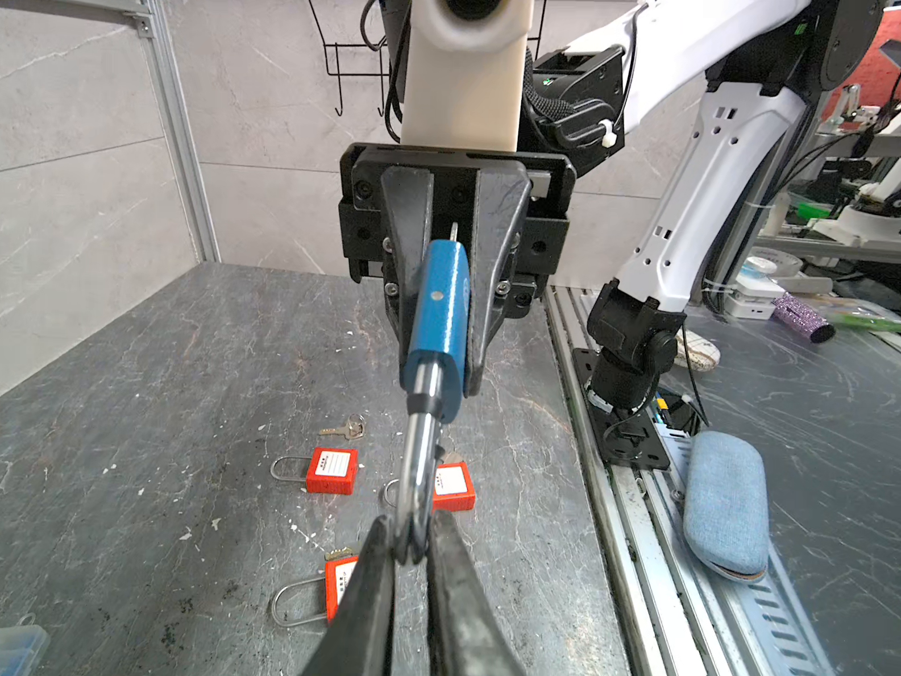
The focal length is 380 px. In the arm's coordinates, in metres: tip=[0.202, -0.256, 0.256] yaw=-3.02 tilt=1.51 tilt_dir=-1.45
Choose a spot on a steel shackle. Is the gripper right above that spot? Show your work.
Steel shackle: at (418, 461)
Where the gripper would land: (408, 544)
Offset right in the picture ≈ 0.002 m
Offset up in the picture ≈ 0.004 m
Picture right, in the arm's axes = (cos(yaw), sin(yaw)) = (cos(-3.02), sin(-3.02)) = (-0.993, -0.121)
Picture up, in the arm's axes = (-sin(yaw), cos(yaw)) = (0.121, -0.993)
Move = offset right × picture right + offset up × picture up = 0.002 × (-0.993, -0.121) + 0.004 × (0.121, -0.993) = (-0.002, -0.004) m
New position = tip + move = (0.202, -0.256) + (-0.002, -0.004) = (0.200, -0.260) m
Length of the move = √((-0.002)² + (-0.004)²) = 0.004 m
Lined up (within 0.02 m)? 0.004 < 0.02, so yes
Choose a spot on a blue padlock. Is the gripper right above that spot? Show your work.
Blue padlock: at (442, 307)
Where the gripper would land: (408, 544)
Offset right in the picture ≈ 0.009 m
Offset up in the picture ≈ 0.027 m
Picture right, in the arm's axes = (cos(yaw), sin(yaw)) = (cos(-3.02), sin(-3.02)) = (-0.993, -0.121)
Picture up, in the arm's axes = (-sin(yaw), cos(yaw)) = (0.121, -0.993)
Move = offset right × picture right + offset up × picture up = 0.009 × (-0.993, -0.121) + 0.027 × (0.121, -0.993) = (-0.006, -0.028) m
New position = tip + move = (0.202, -0.256) + (-0.006, -0.028) = (0.196, -0.284) m
Length of the move = √((-0.006)² + (-0.028)²) = 0.029 m
Lined up (within 0.02 m)? 0.029 ≥ 0.02, so no
